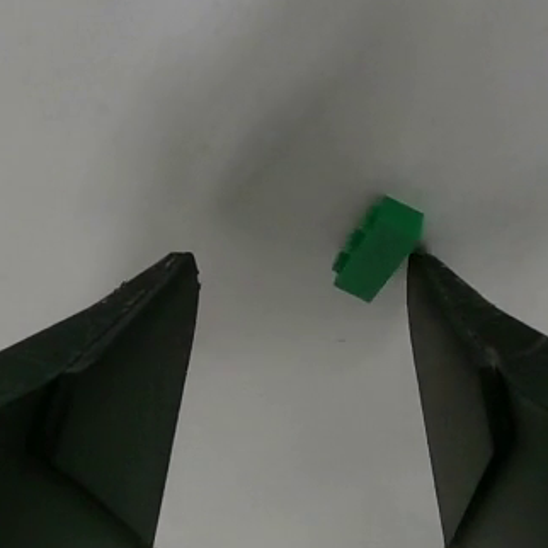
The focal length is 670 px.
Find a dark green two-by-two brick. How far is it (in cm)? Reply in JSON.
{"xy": [388, 235], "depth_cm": 13.9}
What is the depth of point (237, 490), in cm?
23.4
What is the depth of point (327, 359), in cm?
17.6
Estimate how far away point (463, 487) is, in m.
0.088
